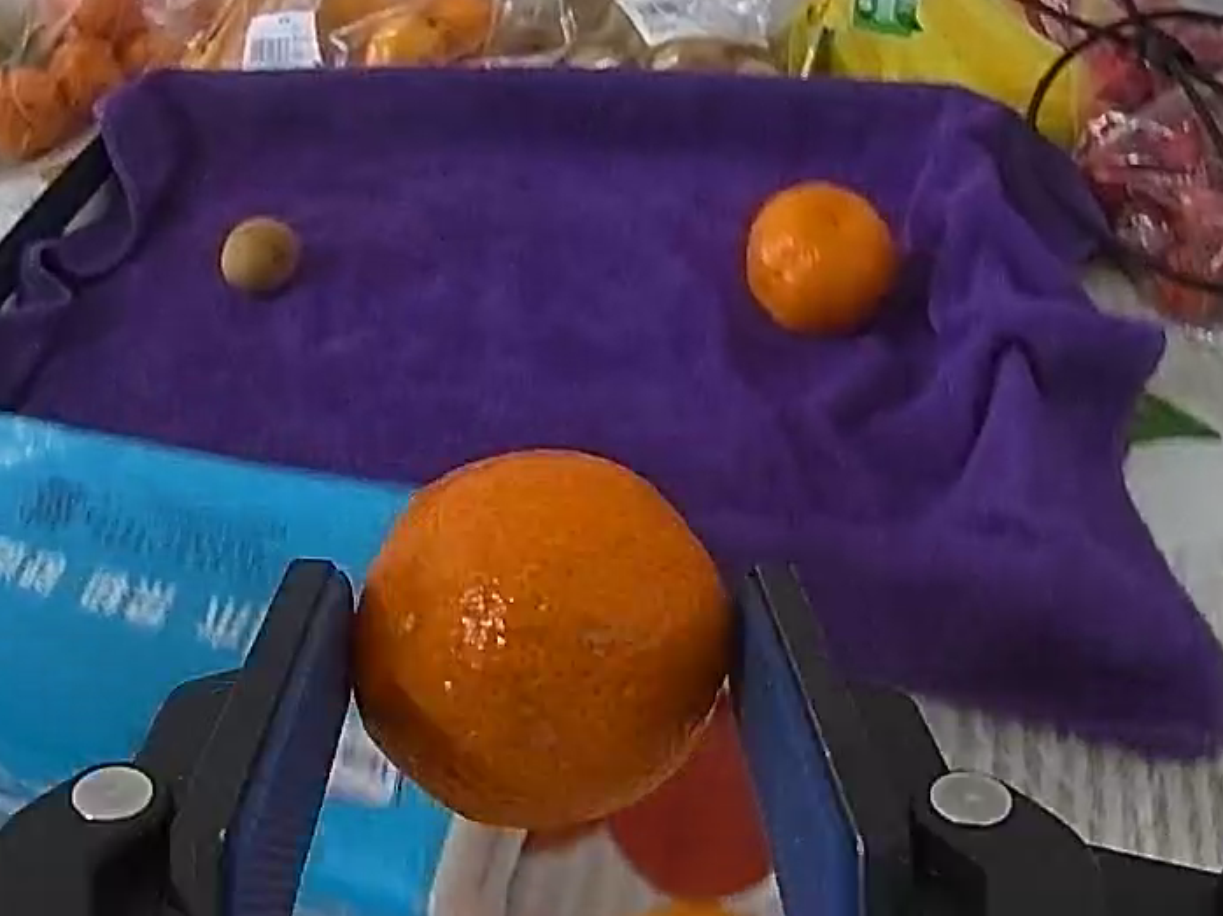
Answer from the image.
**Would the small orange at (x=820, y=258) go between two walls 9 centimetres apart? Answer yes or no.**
yes

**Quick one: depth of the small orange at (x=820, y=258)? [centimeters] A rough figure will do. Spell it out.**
thirty centimetres

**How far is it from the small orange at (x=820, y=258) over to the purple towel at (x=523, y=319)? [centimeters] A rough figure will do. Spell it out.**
ten centimetres

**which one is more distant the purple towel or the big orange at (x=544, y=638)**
the purple towel

